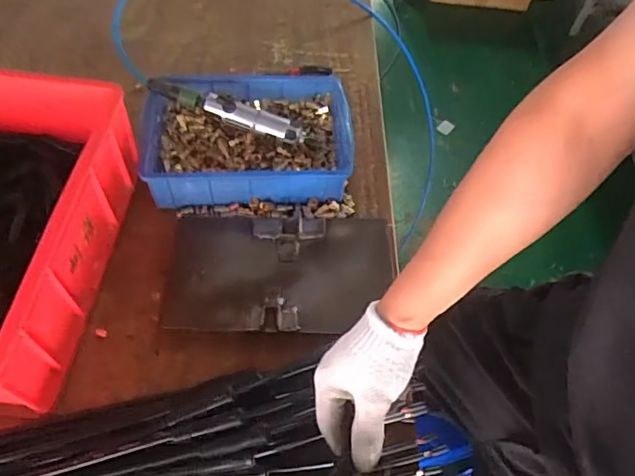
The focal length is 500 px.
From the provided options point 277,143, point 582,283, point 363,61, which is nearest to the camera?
point 582,283

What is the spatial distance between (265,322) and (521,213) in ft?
1.13

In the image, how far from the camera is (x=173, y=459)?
506 mm

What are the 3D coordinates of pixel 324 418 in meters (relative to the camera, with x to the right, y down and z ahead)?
(0.006, 0.170, 0.466)

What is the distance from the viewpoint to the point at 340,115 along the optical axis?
0.77 m

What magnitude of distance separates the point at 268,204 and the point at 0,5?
28.27 inches

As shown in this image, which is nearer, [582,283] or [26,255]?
[582,283]

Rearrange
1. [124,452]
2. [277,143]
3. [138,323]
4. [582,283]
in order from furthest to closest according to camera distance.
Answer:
1. [277,143]
2. [138,323]
3. [582,283]
4. [124,452]

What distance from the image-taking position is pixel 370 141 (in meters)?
0.83

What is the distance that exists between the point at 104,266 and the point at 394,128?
1385mm

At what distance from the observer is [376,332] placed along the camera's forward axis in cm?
44.5

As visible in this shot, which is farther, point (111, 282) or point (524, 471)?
point (111, 282)

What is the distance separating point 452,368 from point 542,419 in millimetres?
160

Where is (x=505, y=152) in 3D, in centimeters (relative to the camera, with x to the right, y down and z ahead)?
(15.4, -7.0, 40.7)

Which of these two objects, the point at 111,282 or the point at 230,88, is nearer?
the point at 111,282

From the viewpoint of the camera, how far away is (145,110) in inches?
31.70

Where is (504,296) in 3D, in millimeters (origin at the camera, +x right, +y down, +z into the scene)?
(232, 72, 614)

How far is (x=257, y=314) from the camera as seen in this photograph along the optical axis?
63.4 cm

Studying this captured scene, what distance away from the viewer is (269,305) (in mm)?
643

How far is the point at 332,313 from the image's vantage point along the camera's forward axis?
2.131ft

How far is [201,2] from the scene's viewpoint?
1042 millimetres

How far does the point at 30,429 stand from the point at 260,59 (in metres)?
0.71

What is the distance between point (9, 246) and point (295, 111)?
0.45 meters
